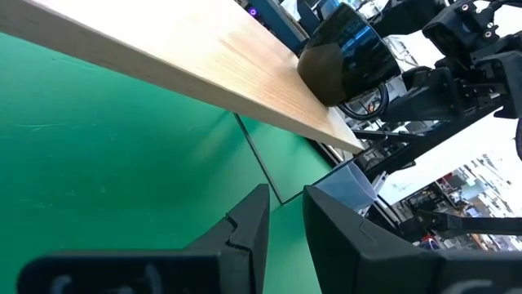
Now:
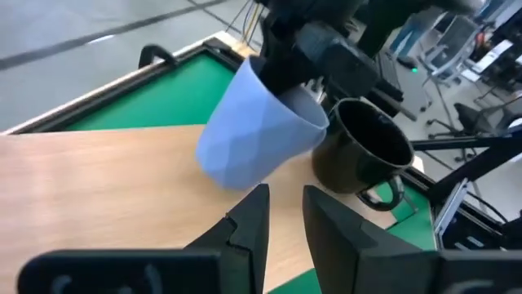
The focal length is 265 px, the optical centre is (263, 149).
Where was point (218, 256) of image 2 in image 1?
on the gripper
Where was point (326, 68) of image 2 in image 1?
moved
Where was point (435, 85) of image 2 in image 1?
hidden
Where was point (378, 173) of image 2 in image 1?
[378, 66]
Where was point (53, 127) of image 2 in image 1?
out of view
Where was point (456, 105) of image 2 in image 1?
hidden
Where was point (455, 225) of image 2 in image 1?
[371, 214]
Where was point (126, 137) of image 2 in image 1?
out of view
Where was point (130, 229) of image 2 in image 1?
out of view
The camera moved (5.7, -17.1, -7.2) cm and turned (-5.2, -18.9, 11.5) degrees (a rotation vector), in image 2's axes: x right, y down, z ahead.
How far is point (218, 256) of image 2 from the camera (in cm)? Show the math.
Same point in image 1: it moves with the camera, so can't triangulate
Estimated depth ≈ 3.4 cm
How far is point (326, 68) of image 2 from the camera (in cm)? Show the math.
Same point in image 1: it moved, so can't triangulate
Estimated depth ≈ 16.6 cm
